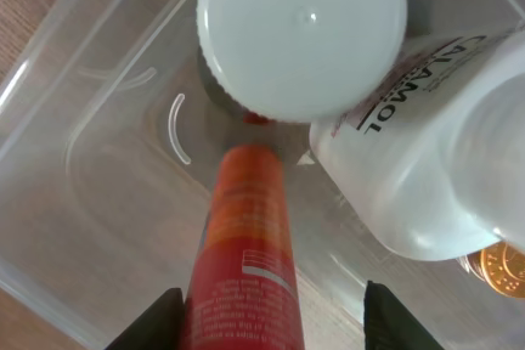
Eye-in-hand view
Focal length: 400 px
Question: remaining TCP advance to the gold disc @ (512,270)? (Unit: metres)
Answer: approx. 0.036 m

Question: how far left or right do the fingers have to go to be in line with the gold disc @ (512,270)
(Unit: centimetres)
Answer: 8.7 cm to the right

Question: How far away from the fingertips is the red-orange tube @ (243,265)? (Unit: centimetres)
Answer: approx. 1.3 cm

